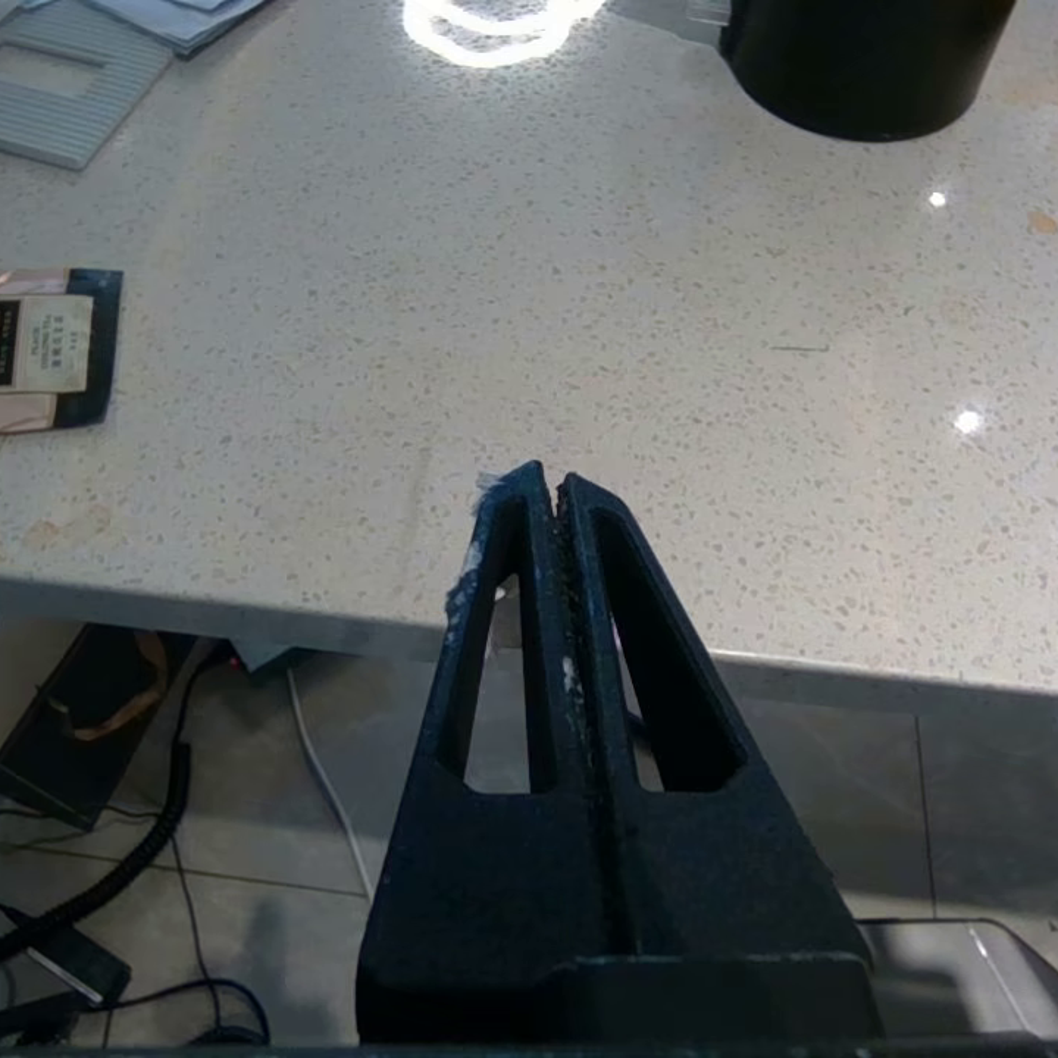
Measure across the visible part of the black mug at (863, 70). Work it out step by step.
True span ≈ 12.2 cm
Edge pixels: (732, 70), (985, 70)
Span in the image = 985 − 732 = 253 px
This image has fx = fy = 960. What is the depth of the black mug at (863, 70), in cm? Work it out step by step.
Distance = focal length × true span / span in the image = 960 × 12.2 / 253 = 46.3 cm
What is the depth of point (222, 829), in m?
1.158
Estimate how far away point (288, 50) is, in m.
0.531
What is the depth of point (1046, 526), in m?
0.378
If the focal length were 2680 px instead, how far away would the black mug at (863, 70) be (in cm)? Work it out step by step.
Distance = focal length × true span / span in the image = 2680 × 12.2 / 253 = 129.2 cm
